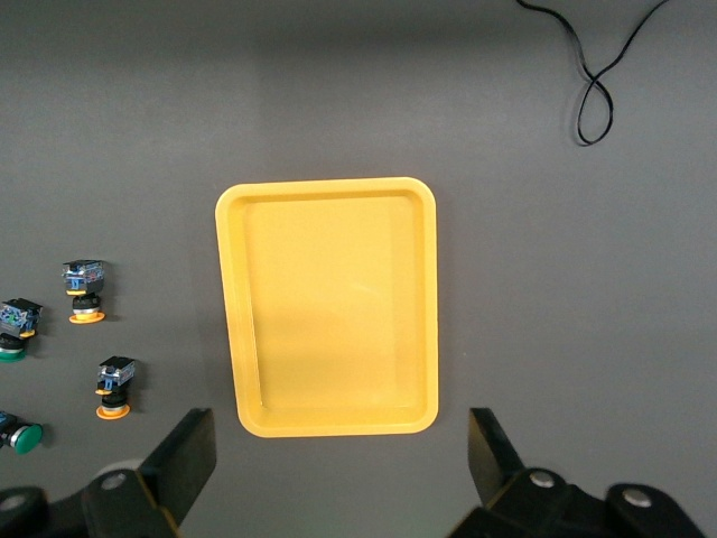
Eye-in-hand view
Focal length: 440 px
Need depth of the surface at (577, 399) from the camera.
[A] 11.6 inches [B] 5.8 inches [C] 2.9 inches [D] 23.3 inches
D
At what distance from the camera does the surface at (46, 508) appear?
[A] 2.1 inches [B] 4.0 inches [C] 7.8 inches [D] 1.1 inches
B
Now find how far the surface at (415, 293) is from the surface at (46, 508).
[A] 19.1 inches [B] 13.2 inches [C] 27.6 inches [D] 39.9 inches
A
